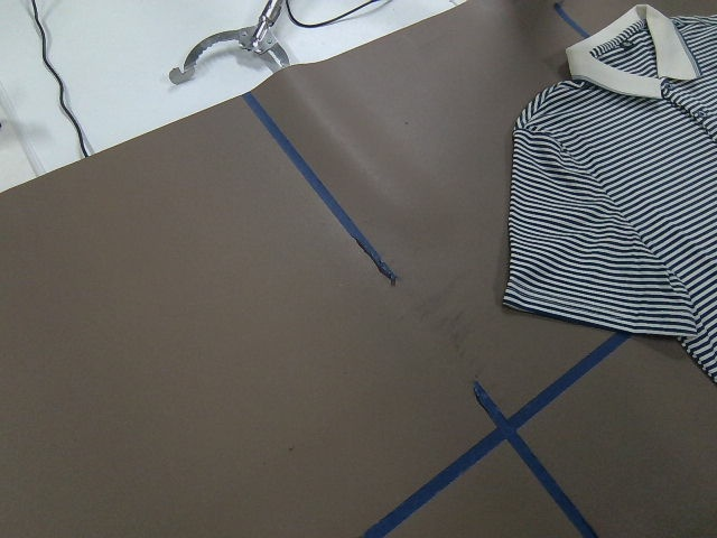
Tell me how far into the scene the surface at column 296, row 480 sits, measured from the camera. In meters, please. Reply in plain English.
The z-distance from the camera to the surface at column 296, row 480 is 0.371 m.
i need the depth for the surface at column 211, row 454
In meters, please. Reply in plain English.
Looking through the camera, the surface at column 211, row 454 is about 0.374 m away.
Does the surface at column 364, row 478 lie farther from the camera than the surface at column 72, row 177? Return a boolean.
False
